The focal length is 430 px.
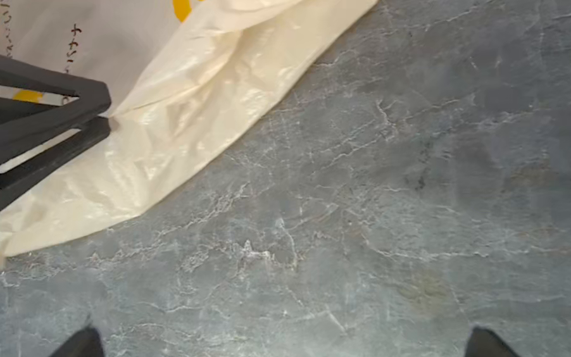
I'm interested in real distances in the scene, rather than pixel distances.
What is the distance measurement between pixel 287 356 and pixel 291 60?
0.16m

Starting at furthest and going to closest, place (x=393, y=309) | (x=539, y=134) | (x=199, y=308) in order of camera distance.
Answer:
(x=199, y=308) → (x=393, y=309) → (x=539, y=134)

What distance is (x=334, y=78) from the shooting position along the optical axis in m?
0.25

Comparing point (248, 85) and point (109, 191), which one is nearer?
point (248, 85)

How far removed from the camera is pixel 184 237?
28.9 cm

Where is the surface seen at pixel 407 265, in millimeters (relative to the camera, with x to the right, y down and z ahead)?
(63, 40, 231)

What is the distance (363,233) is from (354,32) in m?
0.11

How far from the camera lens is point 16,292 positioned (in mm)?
351

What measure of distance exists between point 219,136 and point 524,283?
0.18m

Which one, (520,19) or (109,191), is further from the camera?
(109,191)

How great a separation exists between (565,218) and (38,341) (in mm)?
354

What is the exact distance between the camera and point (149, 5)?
0.29 meters

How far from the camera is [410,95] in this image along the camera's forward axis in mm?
233

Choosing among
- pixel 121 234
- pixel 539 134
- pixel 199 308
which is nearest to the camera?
pixel 539 134

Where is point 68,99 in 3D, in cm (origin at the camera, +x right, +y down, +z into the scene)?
(-12.8, -4.4, 24.6)

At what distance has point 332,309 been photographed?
0.25m

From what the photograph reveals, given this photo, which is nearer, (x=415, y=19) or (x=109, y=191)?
(x=415, y=19)

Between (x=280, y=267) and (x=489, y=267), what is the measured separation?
11.1 centimetres

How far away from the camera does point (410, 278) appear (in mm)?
230

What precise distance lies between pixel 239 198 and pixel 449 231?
0.12 m

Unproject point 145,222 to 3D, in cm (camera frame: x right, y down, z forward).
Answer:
(-9.7, 2.7, 30.3)

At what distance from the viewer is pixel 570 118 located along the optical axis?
203 mm

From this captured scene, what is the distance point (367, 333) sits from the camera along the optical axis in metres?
0.24
